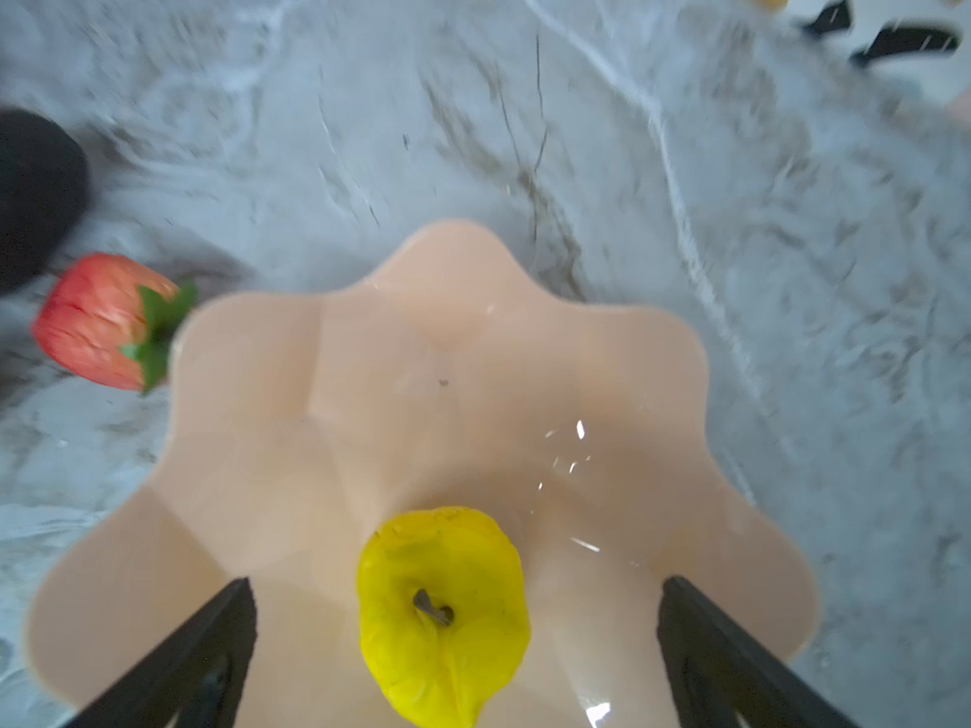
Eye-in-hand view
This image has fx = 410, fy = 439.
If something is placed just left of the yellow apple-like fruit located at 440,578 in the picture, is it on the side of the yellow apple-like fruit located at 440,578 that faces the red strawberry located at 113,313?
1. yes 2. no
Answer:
1
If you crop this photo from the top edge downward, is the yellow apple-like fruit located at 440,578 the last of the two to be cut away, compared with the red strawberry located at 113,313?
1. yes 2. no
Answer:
1
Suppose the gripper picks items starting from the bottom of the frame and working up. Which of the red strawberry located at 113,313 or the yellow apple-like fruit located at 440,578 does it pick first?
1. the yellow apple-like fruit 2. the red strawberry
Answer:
1
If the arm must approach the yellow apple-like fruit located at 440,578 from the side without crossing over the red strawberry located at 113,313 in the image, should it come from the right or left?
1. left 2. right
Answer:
2
